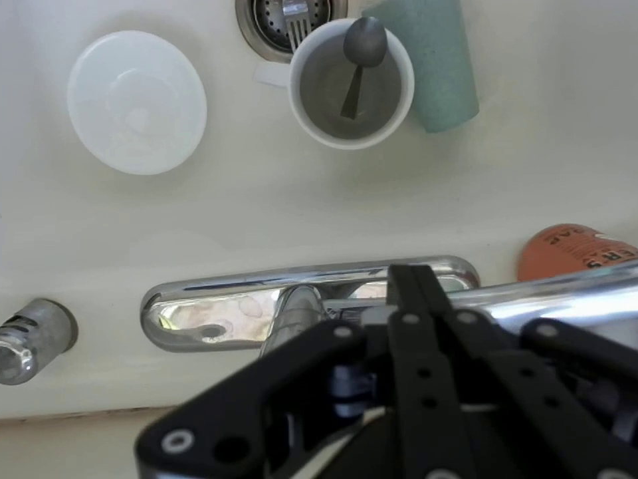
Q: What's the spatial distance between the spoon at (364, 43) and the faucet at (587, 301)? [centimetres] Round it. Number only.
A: 25
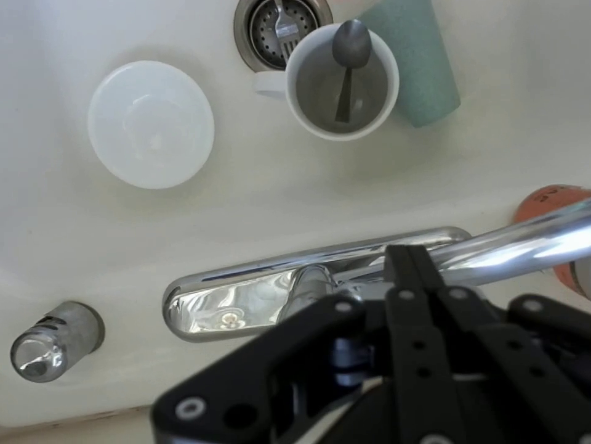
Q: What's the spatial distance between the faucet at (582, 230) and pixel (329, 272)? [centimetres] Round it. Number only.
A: 17
